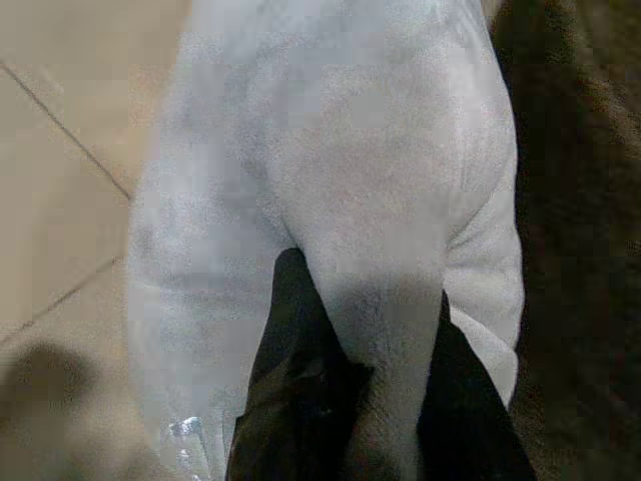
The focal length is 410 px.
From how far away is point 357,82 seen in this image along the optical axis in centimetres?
8.1

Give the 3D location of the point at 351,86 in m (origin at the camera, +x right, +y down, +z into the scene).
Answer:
(0.006, -0.030, 0.081)

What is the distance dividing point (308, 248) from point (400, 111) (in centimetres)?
3.2

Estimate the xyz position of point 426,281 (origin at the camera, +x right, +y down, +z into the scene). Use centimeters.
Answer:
(1.6, 0.7, 6.3)

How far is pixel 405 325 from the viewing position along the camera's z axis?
60mm

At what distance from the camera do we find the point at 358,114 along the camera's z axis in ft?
0.251

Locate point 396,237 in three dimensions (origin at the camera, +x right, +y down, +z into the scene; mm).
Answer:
(12, 0, 64)

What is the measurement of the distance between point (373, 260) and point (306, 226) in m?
0.014

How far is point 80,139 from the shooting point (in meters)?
0.587

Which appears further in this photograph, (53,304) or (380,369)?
(53,304)

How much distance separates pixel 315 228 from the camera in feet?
0.225

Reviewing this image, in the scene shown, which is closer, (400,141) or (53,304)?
(400,141)

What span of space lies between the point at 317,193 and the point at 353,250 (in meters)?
0.013

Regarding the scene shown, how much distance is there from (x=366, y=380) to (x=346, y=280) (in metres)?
0.015

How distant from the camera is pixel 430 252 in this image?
0.066m

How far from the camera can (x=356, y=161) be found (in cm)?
7.1

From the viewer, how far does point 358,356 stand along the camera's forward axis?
60 millimetres

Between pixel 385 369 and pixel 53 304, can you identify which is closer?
pixel 385 369

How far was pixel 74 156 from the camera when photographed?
579mm
